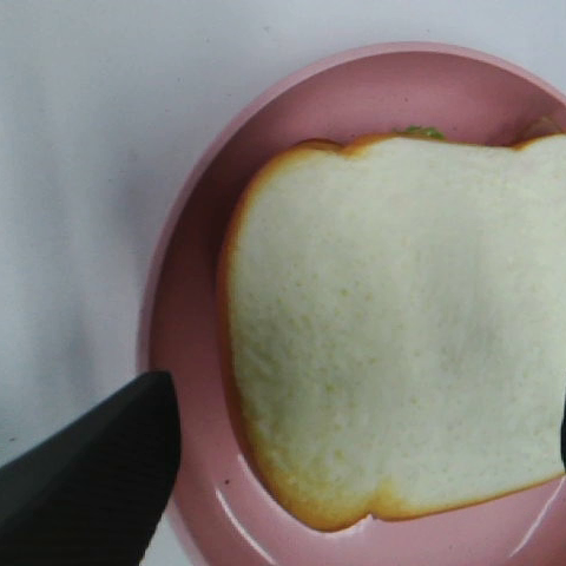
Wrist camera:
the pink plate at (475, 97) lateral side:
Right.
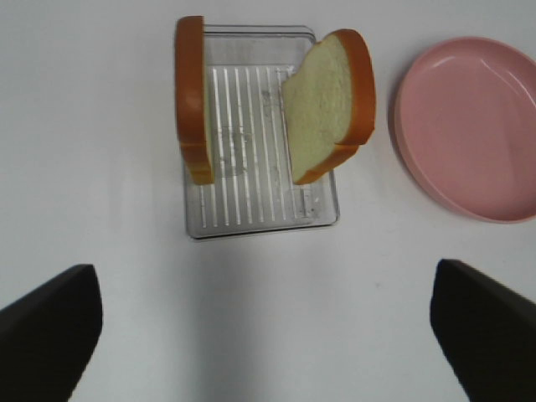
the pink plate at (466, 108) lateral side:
Right.
